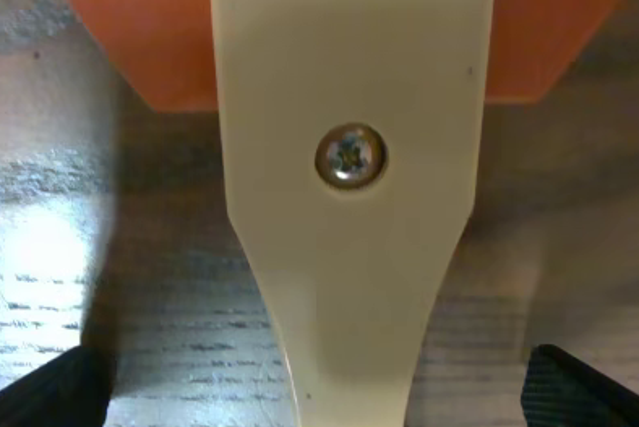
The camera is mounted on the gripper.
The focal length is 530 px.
- gripper move to the beige tool handle at x=354, y=38 (L/R, U/D, F/B) (m): right by 0.005 / up by 0.063 / back by 0.011
